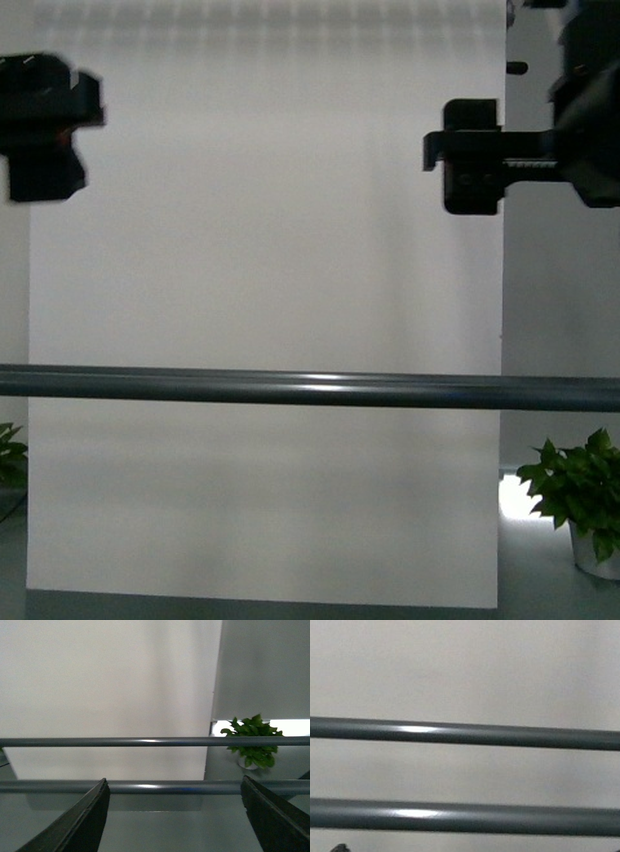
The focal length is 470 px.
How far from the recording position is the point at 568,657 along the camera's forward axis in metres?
0.735

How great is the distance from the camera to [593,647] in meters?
0.731

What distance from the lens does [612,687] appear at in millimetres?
763

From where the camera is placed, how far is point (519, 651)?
0.723 metres

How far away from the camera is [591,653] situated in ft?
2.410
